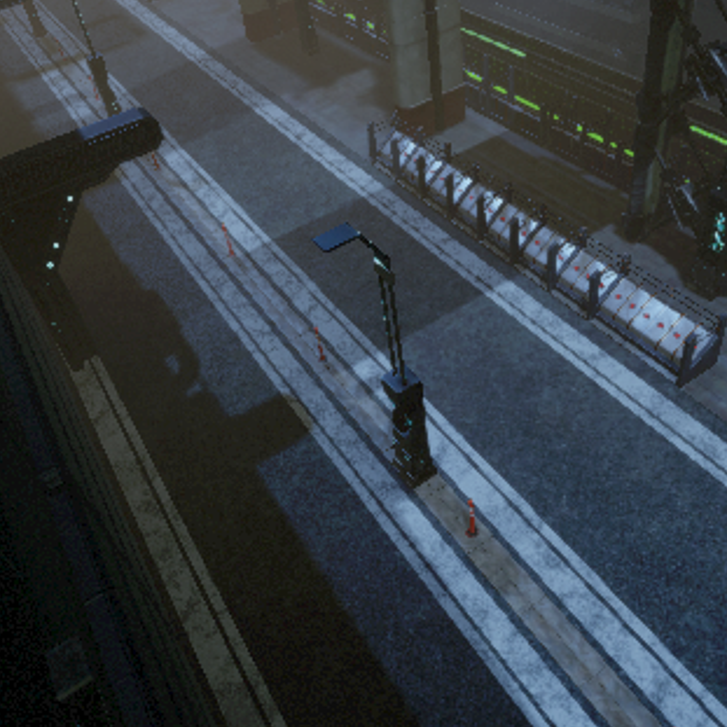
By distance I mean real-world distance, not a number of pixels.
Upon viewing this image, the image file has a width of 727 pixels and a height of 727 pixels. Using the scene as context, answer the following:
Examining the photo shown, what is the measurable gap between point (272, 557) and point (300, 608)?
1.06m

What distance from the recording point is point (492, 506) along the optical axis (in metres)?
13.0

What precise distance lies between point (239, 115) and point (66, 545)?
20.2 meters

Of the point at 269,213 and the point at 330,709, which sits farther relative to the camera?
the point at 269,213

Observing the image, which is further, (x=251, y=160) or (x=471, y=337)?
(x=251, y=160)

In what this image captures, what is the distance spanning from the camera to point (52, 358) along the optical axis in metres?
12.5

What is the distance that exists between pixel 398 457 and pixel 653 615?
4638 millimetres

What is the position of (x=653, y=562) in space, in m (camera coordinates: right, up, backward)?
(4.50, -3.04, -12.00)

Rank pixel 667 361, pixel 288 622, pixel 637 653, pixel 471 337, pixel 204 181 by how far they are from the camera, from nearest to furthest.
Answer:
1. pixel 637 653
2. pixel 288 622
3. pixel 667 361
4. pixel 471 337
5. pixel 204 181

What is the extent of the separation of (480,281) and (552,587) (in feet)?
23.9

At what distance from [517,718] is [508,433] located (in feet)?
15.9

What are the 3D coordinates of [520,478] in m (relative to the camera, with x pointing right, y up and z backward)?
(2.73, -1.95, -13.33)

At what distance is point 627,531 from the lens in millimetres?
12398

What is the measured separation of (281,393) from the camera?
15.4 metres

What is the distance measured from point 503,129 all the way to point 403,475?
40.1ft

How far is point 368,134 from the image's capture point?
20.2m

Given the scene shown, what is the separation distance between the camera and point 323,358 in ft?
51.9

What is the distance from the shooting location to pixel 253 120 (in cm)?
2371

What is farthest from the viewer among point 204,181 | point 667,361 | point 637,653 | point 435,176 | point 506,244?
point 204,181

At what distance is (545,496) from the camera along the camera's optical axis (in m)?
13.0

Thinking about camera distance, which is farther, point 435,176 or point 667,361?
point 435,176

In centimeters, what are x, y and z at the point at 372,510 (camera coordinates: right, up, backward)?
(16, -250, -1327)

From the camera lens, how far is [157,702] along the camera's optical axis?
220 inches
